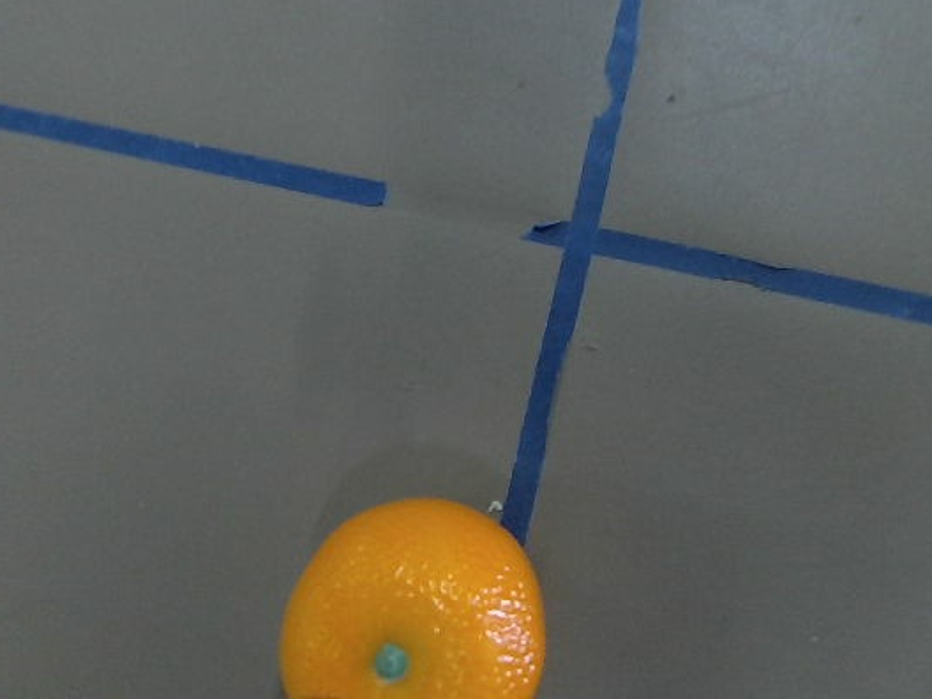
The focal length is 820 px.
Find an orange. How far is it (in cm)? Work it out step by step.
Location: (417, 601)
Opposite edges: (292, 598), (541, 598)
Size in the image = 541 − 292 = 249 px
Real size ≈ 7.9 cm
Distance = focal length × real size ÷ size in the image = 820 × 7.9 ÷ 249 = 26.0 cm
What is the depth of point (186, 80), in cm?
30.4
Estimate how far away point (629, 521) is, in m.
0.27
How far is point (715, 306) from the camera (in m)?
0.28
